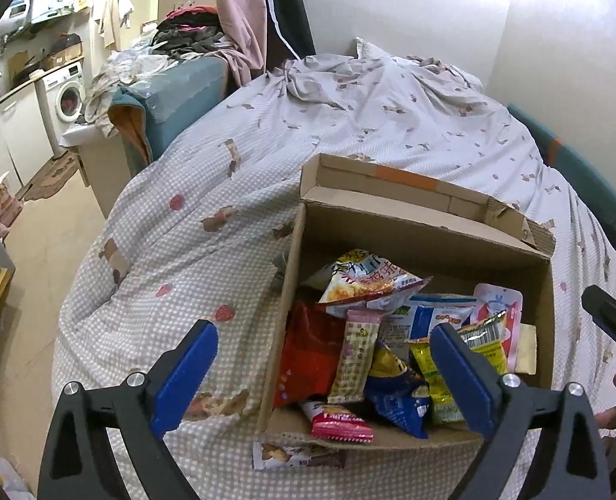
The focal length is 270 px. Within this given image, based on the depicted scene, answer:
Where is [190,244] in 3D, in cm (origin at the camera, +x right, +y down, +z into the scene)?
(-16.2, -0.7, 34.1)

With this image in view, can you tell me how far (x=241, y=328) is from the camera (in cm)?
28.3

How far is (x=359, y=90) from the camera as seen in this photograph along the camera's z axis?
0.861 m

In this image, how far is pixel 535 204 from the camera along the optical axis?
0.495m

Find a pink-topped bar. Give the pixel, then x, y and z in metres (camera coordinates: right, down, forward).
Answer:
(356,361), at (0.040, 0.095, 0.208)

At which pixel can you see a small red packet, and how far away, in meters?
(341, 421), 0.164 meters

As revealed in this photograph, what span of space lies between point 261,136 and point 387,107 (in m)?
0.550

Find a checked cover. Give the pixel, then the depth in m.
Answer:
[183, 249], 0.338 m

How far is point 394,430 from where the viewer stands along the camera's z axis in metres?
0.184

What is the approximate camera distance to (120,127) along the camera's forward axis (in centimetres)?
29.3

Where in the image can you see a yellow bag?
[482, 349]

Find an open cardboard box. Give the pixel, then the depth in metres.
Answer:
(425,228), 0.215 metres

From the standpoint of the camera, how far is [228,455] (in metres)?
0.185

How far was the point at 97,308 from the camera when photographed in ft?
0.900

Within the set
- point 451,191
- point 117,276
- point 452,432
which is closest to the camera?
point 452,432

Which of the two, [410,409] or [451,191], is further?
[451,191]

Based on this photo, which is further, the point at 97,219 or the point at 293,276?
the point at 97,219

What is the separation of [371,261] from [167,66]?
2.400 ft

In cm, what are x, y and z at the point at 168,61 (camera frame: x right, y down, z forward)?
(-40.1, -52.5, 52.7)

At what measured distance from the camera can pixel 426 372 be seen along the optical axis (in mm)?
190

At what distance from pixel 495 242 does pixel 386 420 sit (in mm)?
202

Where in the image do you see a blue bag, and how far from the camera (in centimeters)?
[399,400], 20.1 centimeters
